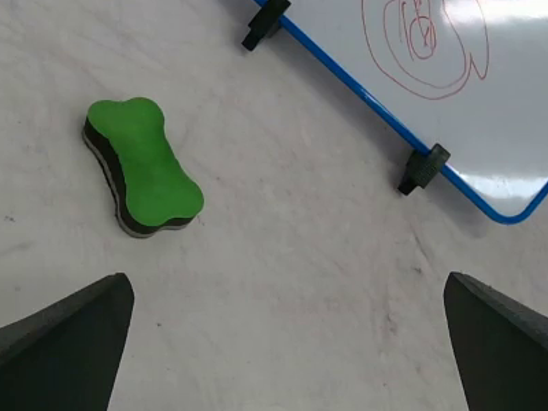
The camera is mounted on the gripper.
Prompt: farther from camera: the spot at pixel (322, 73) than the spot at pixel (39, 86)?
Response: yep

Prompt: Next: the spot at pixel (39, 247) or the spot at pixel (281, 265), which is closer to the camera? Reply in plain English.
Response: Pretty sure it's the spot at pixel (39, 247).

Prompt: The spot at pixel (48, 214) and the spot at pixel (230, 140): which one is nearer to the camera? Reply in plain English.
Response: The spot at pixel (48, 214) is nearer.

